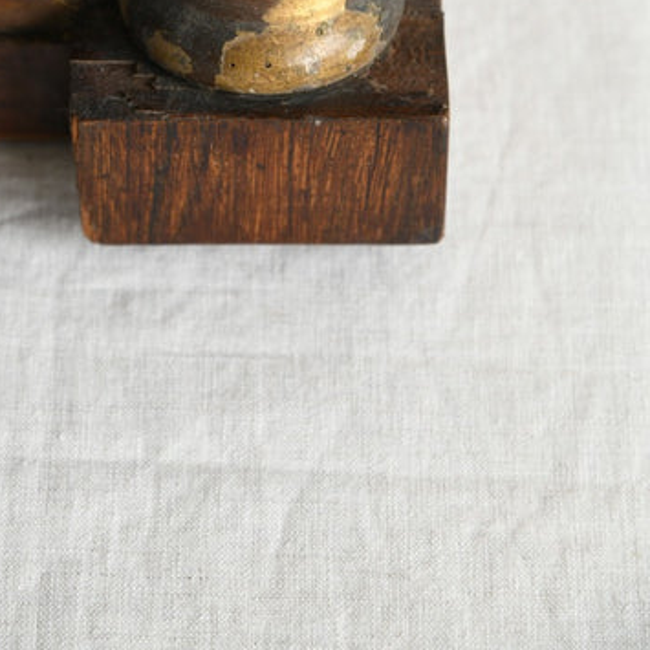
What is the longest dimension of the wooden foot block? Report lengths in mm. No need to be exact. Answer in a sentence. It's about 74 millimetres long.
